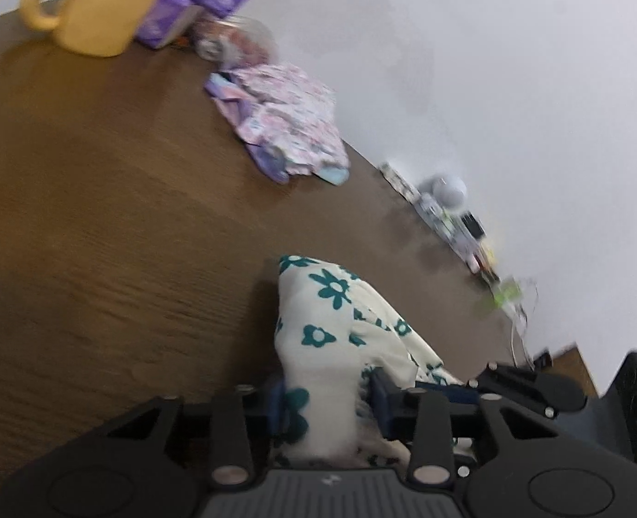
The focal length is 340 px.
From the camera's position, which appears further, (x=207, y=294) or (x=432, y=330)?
(x=432, y=330)

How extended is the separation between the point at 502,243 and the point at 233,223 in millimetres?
957

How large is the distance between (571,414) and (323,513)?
0.789ft

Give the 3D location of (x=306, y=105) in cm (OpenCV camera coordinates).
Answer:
(-1.8, -21.1, 44.1)

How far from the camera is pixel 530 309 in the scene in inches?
44.44

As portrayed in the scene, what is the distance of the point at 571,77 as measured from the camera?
22.80 inches

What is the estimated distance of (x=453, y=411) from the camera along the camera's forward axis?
3.54 inches

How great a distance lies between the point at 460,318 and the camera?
52.6 centimetres

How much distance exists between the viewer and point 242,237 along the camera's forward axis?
9.32 inches

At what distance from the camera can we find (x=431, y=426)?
0.253ft

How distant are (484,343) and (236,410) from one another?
0.585 meters

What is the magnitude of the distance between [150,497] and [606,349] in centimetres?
179.9

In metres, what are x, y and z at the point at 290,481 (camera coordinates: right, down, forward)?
(-0.006, 0.043, 0.056)

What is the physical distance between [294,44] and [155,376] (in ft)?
2.016

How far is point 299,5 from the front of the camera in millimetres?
495

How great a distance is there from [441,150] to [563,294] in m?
0.985

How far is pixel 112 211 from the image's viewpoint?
164 mm

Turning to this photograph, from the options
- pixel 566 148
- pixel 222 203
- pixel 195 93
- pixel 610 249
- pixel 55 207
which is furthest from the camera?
pixel 610 249

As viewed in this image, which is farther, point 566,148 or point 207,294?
point 566,148

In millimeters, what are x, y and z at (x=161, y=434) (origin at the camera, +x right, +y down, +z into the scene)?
(-39, 42, 70)

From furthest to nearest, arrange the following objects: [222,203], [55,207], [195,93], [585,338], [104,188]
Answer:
[585,338] > [195,93] > [222,203] > [104,188] > [55,207]

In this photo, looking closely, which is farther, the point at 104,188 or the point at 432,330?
the point at 432,330

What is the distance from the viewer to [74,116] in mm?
178
